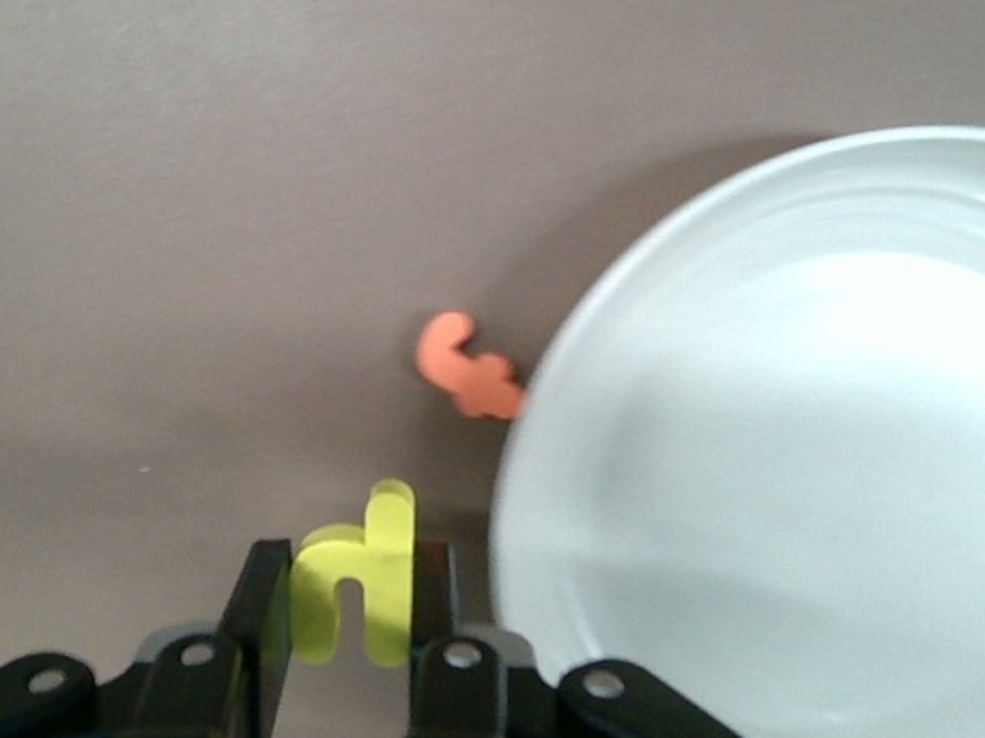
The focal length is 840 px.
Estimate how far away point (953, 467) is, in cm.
21.7
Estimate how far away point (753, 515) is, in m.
0.22
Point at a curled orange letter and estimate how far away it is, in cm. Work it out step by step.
Location: (469, 371)
Opposite edges: (446, 395), (490, 351)
Apparent span = √((490 − 446)² + (395 − 351)²) = 62 px
True span ≈ 1.6 cm
Distance from the camera = focal length × true span ÷ apparent span = 840 × 1.6 ÷ 62 = 21.7 cm
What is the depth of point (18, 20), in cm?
20.3
